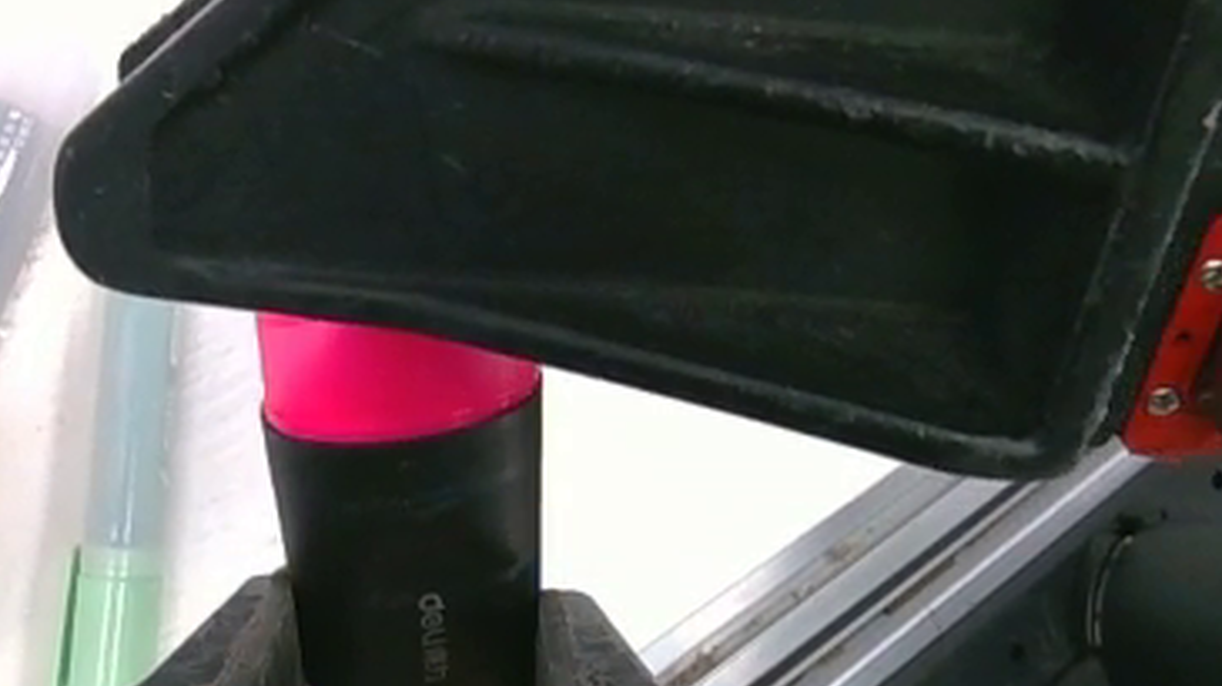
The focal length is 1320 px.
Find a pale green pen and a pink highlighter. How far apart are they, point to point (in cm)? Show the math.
Pale green pen: pixel (118, 567), depth ≈ 27.3 cm
Pink highlighter: pixel (403, 440), depth ≈ 12.2 cm
Gap across the image ≈ 7.1 cm
Depth gap = 27.3 − 12.2 = 15.1 cm
Straight-line distance = √(gap across the image² + depth gap²) = √(7.1² + 15.1²) = 16.7 cm
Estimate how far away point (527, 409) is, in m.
0.127
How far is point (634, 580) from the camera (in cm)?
33.8
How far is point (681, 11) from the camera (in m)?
0.091
